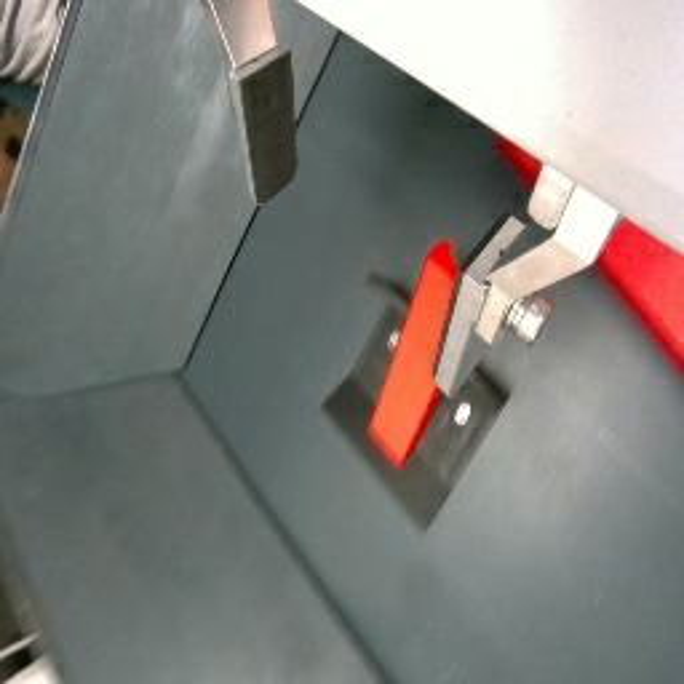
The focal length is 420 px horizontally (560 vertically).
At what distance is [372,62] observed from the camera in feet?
1.311

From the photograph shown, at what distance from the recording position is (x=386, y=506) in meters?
0.389

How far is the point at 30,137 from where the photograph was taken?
39.8 cm

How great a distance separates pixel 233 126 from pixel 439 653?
16.59 inches

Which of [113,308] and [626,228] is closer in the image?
[626,228]

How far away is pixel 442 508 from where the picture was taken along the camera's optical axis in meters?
0.365

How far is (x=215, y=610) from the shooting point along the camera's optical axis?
394 mm

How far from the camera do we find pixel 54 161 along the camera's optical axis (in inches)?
16.00

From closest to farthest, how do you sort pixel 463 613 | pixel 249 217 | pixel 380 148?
pixel 463 613 → pixel 380 148 → pixel 249 217

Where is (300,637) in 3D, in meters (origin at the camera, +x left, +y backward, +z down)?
(0.031, -0.389, 0.208)

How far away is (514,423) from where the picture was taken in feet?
1.116

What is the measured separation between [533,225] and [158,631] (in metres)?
0.426

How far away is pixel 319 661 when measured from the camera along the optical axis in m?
0.381

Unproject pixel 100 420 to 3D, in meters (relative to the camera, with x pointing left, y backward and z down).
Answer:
(0.265, -0.469, 0.067)

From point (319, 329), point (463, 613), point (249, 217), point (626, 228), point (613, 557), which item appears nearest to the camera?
point (626, 228)

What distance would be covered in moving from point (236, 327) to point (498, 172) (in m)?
0.292

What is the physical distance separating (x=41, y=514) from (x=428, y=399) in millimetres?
397

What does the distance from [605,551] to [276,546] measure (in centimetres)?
28.8

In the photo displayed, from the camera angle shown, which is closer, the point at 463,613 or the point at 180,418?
the point at 463,613

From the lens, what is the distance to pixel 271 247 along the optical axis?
44.9 centimetres

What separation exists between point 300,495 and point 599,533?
10.38 inches

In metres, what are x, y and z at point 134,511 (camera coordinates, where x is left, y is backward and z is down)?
(0.206, -0.429, 0.132)
